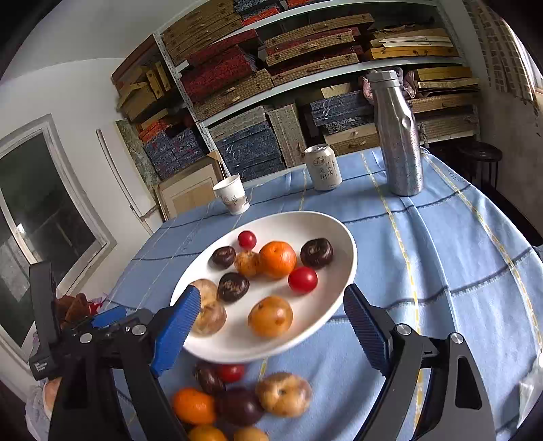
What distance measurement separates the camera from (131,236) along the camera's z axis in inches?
50.70

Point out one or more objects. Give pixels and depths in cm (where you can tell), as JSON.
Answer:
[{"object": "white drink can", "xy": [321, 166], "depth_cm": 39.4}, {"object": "paper cup", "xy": [232, 195], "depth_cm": 48.1}, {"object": "dark stool", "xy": [478, 152]}, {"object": "tall steel bottle", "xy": [397, 135], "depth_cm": 25.6}, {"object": "white plate", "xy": [325, 233]}]

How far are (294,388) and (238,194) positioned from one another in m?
0.428

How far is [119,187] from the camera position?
1.223 meters

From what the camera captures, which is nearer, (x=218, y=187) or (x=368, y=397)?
(x=368, y=397)

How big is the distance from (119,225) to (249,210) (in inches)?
49.48

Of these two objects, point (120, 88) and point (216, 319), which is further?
point (120, 88)

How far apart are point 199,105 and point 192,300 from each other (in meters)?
1.392

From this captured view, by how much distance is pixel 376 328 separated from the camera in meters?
0.073

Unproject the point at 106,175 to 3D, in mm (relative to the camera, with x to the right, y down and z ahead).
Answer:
(-1201, -401, 1118)

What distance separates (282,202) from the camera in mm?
467

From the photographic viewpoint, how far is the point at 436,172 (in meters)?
0.298

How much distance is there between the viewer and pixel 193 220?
0.612 m

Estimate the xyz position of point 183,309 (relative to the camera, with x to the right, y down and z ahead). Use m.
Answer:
(-0.044, 0.039, 0.092)

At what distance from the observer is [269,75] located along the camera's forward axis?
966 millimetres

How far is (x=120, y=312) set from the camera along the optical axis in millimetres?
248

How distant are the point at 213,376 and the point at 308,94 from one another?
140.4cm

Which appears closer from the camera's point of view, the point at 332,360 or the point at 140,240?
the point at 332,360
